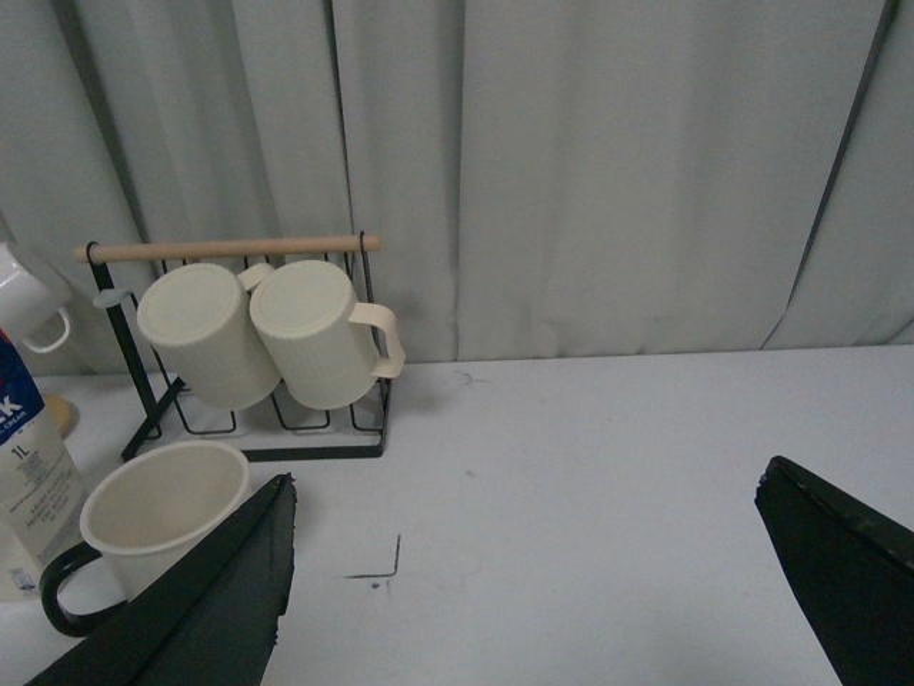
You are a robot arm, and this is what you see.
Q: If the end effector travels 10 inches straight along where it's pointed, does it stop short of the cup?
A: No
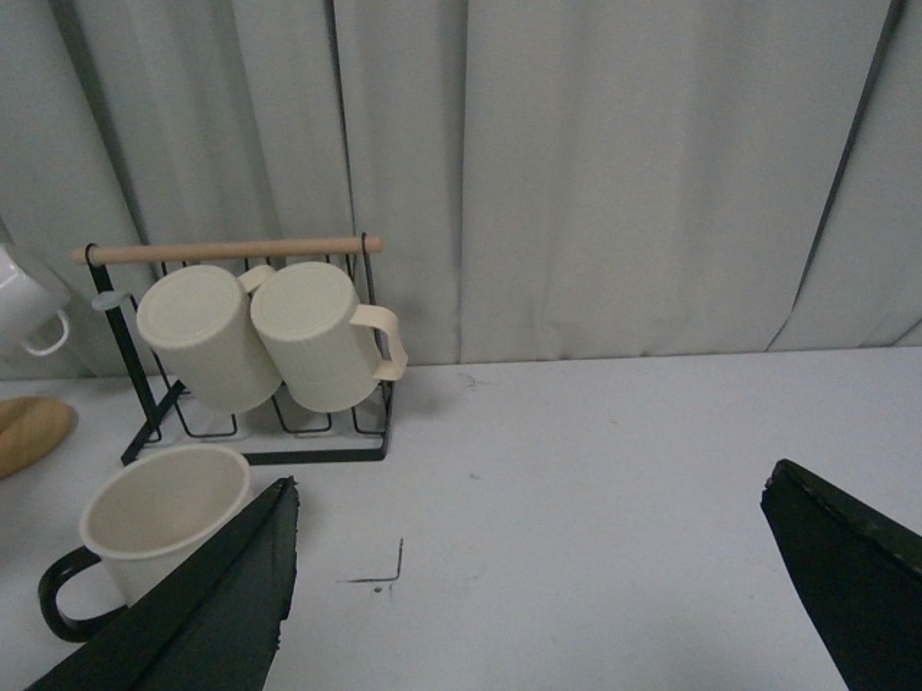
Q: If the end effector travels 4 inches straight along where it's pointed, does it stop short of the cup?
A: Yes
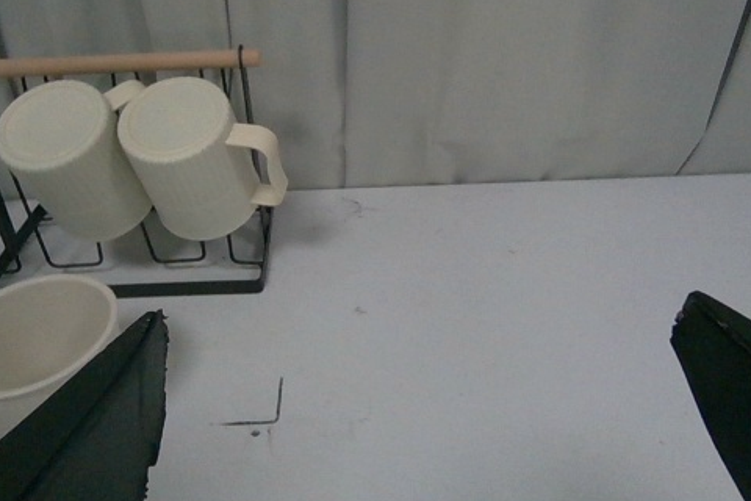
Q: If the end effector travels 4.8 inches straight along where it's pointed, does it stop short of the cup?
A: Yes
